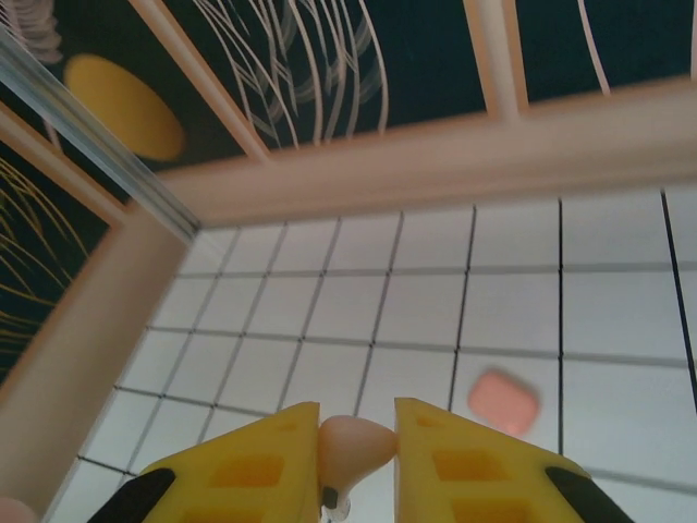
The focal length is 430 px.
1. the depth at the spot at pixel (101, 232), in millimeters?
703 millimetres
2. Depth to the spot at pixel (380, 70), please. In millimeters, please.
470 millimetres
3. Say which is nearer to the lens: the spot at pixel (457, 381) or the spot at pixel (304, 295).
the spot at pixel (457, 381)
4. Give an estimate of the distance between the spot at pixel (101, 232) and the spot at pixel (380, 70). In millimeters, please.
524 millimetres
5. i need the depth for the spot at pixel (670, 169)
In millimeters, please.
465 millimetres
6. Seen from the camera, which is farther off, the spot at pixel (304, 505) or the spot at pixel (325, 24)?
the spot at pixel (325, 24)
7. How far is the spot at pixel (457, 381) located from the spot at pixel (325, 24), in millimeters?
392 millimetres
